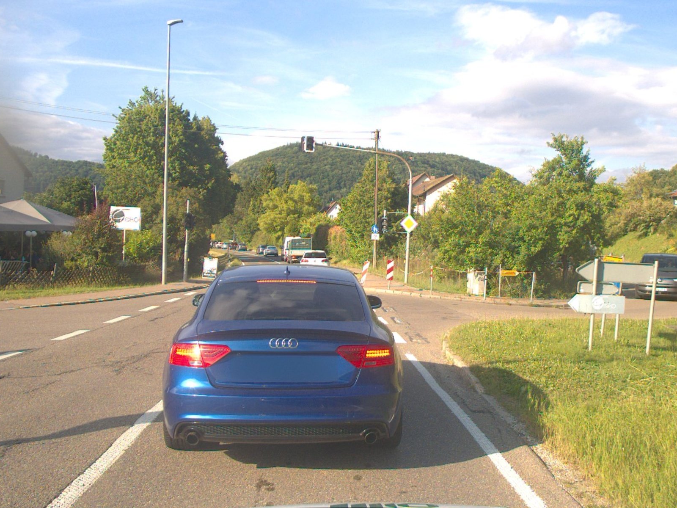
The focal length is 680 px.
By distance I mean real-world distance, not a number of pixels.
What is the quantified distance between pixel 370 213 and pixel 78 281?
29.0m

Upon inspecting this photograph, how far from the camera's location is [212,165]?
7113cm

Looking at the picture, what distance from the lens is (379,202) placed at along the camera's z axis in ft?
175

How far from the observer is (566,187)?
27.9m

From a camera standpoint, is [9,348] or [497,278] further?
[497,278]

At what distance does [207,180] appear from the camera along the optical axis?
230 ft

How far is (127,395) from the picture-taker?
7.33 m

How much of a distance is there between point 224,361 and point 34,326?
481 inches

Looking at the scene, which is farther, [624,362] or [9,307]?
[9,307]

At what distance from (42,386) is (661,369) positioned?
8655 millimetres

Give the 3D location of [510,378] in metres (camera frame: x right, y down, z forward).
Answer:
(2.06, 1.42, 8.17)

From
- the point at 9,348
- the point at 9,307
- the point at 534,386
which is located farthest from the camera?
the point at 9,307

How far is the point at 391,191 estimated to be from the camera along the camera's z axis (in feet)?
175

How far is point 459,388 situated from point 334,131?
142ft

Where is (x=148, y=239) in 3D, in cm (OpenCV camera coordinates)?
(-1081, -78, 3909)

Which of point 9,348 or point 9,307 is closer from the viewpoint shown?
point 9,348

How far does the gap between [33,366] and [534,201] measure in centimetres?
2229

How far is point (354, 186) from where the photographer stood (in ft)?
179

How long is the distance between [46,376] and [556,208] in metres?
24.8

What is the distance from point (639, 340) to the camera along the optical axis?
13828 mm

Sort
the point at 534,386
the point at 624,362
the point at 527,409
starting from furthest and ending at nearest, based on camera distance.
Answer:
the point at 624,362 > the point at 534,386 > the point at 527,409

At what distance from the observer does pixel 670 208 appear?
2615 inches

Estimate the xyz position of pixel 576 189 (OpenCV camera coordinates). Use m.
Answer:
(9.80, -2.53, 27.97)
